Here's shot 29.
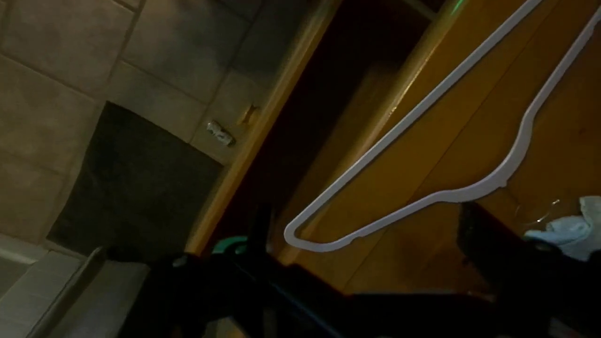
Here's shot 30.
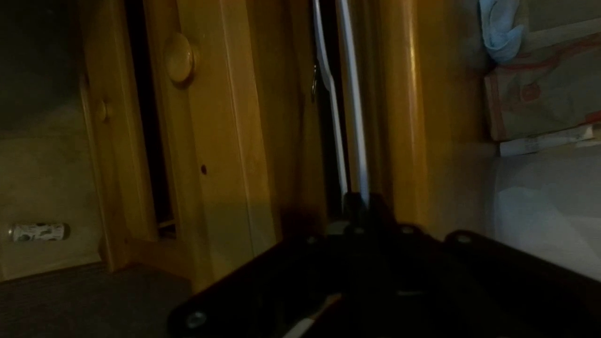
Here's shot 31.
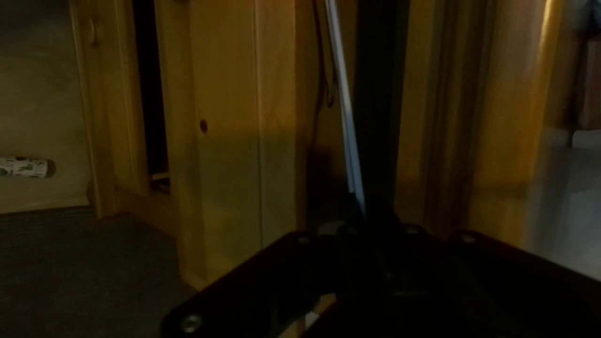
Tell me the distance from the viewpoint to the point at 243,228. 9.7 inches
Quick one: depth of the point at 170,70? 10.6 inches
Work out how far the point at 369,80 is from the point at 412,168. 9.3 inches
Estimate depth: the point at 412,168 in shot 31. 11.8 inches
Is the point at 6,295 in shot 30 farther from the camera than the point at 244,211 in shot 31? yes
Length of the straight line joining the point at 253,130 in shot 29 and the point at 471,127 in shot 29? 10.6 inches
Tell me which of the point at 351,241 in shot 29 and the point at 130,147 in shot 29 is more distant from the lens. the point at 130,147 in shot 29
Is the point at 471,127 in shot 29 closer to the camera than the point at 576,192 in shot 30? yes
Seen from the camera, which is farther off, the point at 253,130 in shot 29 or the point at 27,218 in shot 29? the point at 27,218 in shot 29
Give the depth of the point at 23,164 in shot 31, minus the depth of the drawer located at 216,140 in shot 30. 14.0 inches
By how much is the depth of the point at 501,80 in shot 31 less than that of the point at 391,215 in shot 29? 7.9 inches
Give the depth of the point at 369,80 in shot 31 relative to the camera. 19.6 inches
